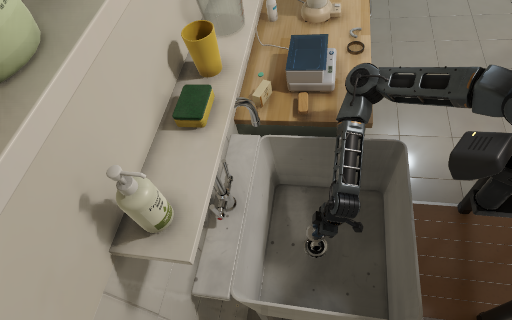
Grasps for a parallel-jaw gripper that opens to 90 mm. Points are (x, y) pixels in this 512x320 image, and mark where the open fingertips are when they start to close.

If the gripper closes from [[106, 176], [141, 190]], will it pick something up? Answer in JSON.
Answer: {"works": false, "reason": "slips"}

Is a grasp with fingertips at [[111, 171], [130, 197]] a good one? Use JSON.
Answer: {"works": true}

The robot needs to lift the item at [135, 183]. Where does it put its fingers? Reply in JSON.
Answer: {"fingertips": [[112, 197], [131, 166]]}

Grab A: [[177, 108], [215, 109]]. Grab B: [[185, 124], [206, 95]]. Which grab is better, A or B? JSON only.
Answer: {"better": "A", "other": "too_narrow"}

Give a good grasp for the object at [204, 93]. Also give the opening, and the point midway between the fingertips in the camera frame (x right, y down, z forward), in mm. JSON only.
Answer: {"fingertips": [[172, 122], [211, 121]], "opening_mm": 86, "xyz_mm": [-134, -79, 697]}

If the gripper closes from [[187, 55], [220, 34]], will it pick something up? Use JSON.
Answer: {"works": true}

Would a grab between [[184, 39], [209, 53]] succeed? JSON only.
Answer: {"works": false, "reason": "blocked"}

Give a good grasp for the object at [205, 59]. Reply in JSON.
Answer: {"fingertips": [[182, 43], [222, 39]]}

